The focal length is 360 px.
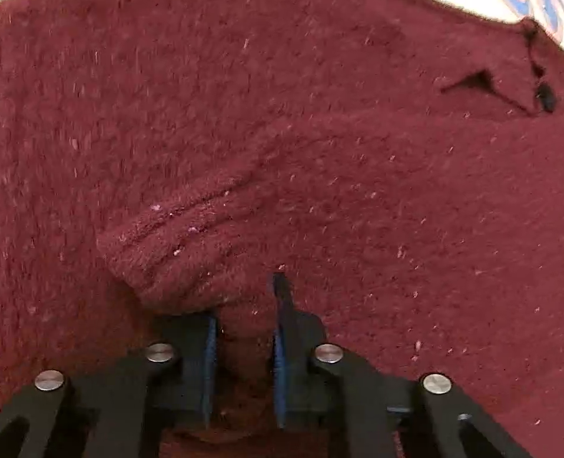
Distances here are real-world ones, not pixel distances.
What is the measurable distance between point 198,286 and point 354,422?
0.186 feet

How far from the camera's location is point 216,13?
119 millimetres

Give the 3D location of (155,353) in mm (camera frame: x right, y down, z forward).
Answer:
(-29, 30, 77)

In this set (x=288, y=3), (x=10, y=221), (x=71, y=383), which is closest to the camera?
(x=71, y=383)

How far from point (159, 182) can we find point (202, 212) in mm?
18

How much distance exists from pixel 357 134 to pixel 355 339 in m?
0.071

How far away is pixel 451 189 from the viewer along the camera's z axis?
0.444 feet

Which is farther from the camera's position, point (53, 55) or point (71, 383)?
point (53, 55)

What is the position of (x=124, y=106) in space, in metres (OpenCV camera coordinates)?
(-0.052, -0.040, 0.107)

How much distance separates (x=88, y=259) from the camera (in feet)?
0.334

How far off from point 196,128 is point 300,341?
0.073m

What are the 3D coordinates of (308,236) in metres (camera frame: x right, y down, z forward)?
(0.009, 0.003, 0.117)

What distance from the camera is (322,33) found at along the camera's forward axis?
13.0 cm

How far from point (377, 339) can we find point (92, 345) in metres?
0.095

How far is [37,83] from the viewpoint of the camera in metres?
0.100

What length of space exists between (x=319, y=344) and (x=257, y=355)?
0.021 m

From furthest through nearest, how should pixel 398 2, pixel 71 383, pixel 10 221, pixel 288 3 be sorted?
pixel 398 2, pixel 288 3, pixel 10 221, pixel 71 383

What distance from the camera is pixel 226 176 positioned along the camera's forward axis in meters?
0.109

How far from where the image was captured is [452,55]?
152mm

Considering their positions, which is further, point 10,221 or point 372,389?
point 10,221

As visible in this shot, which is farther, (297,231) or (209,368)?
(297,231)

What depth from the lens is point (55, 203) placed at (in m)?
0.100

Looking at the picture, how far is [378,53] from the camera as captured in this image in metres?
0.138
